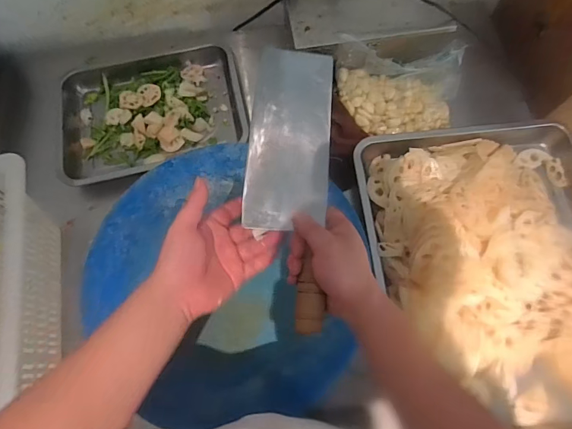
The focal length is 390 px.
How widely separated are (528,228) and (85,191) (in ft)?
2.554

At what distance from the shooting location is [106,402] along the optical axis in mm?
326

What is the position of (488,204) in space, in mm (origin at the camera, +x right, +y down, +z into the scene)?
(309, -16, 577)

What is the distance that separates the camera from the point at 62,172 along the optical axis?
0.735 m

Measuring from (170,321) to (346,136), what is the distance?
0.459 m

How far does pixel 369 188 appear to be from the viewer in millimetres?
648

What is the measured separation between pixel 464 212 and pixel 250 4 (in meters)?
0.589

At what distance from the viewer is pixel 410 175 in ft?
2.086

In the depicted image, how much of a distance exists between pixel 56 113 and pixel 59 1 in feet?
0.748

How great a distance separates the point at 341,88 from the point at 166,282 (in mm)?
470

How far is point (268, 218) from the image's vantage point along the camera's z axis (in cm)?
43.0

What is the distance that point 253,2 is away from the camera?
0.777 metres

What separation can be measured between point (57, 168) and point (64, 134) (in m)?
0.066

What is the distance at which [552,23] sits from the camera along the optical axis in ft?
2.225

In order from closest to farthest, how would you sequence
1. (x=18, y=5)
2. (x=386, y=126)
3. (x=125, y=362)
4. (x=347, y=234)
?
1. (x=125, y=362)
2. (x=347, y=234)
3. (x=386, y=126)
4. (x=18, y=5)

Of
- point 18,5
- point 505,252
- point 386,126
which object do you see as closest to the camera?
point 505,252

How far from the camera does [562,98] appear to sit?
0.682 meters

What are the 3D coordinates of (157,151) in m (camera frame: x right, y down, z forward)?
(-0.245, -0.121, 0.744)

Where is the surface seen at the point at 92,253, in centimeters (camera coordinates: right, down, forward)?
(-28.8, 5.7, 59.2)

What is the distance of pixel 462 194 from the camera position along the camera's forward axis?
565 mm

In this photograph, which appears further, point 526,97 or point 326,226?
point 526,97

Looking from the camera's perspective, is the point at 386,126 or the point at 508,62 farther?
the point at 508,62

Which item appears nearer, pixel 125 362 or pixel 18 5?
pixel 125 362
